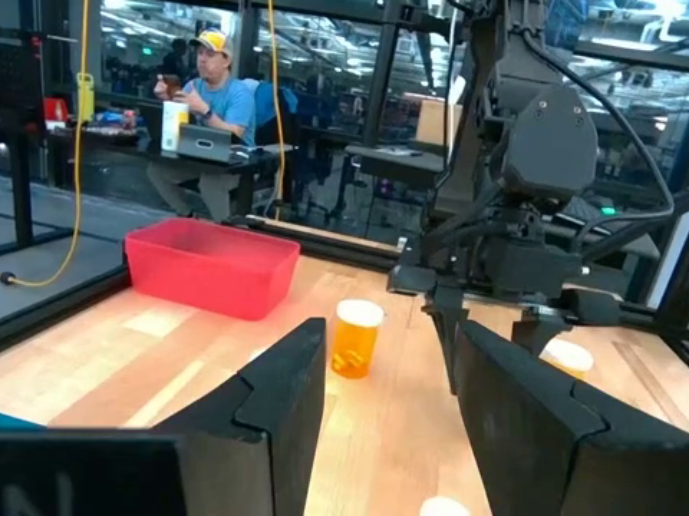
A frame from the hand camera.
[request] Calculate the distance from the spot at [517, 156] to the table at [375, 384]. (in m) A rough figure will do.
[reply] 0.26 m
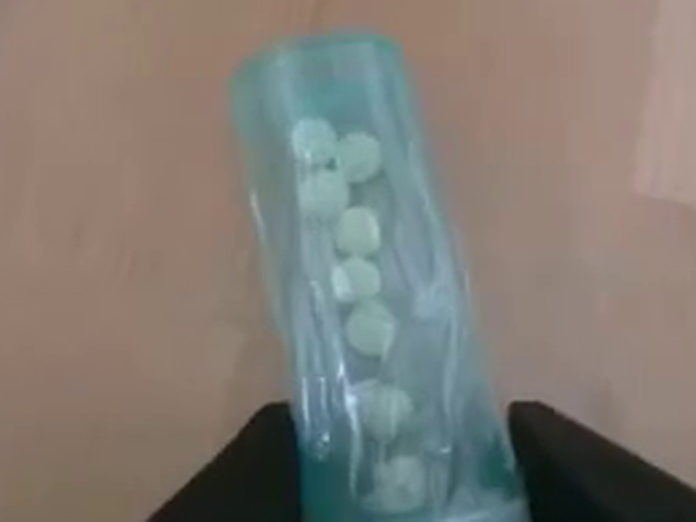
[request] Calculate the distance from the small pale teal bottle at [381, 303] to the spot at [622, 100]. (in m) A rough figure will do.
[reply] 0.05 m
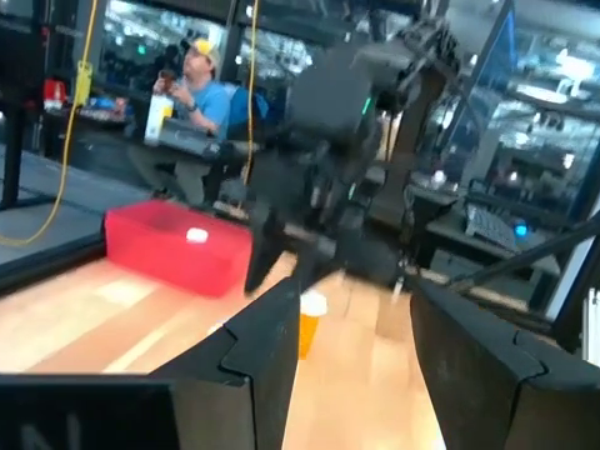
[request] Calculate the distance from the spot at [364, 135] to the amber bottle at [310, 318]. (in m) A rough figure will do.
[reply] 0.21 m
